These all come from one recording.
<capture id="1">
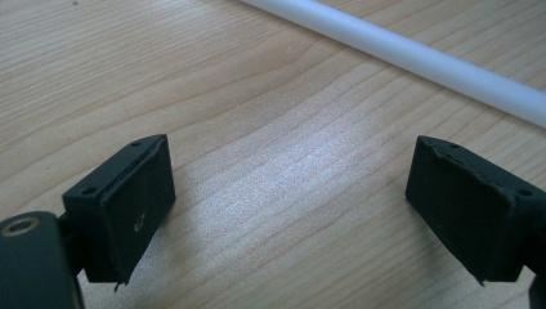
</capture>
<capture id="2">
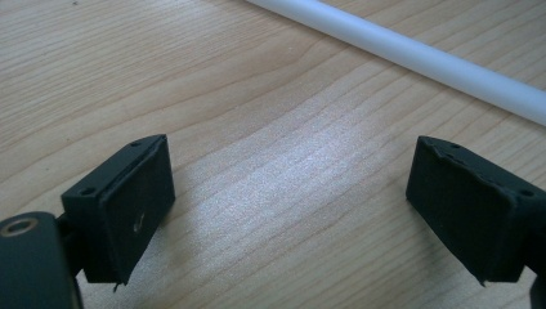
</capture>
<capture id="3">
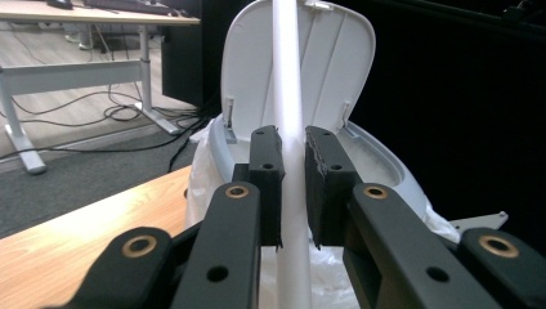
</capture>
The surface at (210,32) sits 1568 mm from the camera.
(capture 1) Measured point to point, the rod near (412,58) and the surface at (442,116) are 30 mm apart.
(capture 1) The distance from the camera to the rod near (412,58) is 125 mm.
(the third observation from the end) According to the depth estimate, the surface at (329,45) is 131 mm from the camera.
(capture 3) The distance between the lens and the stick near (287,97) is 107 mm.
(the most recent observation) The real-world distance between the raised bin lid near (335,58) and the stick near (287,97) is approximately 215 mm.
